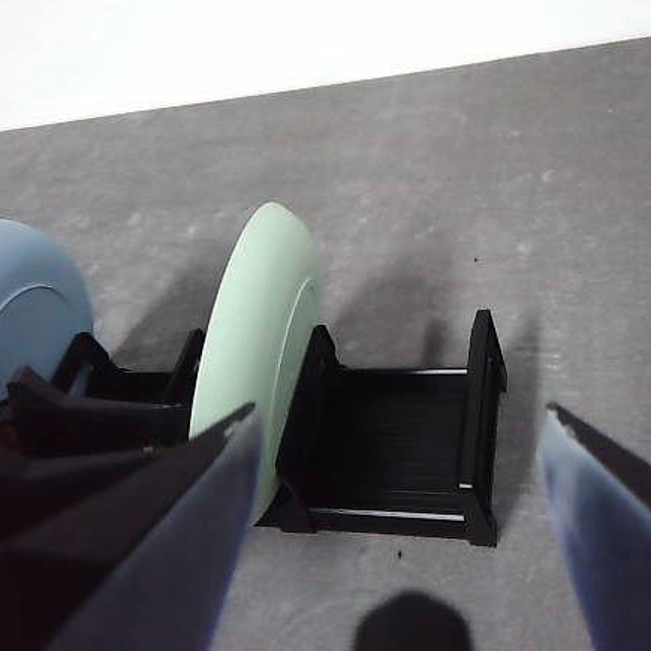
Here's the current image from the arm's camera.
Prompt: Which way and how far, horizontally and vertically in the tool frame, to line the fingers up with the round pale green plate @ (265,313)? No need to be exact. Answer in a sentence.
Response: Move the gripper 7 cm left and 6 cm down.

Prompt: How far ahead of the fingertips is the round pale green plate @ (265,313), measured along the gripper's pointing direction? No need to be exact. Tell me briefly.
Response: 18 cm from the fingertips.

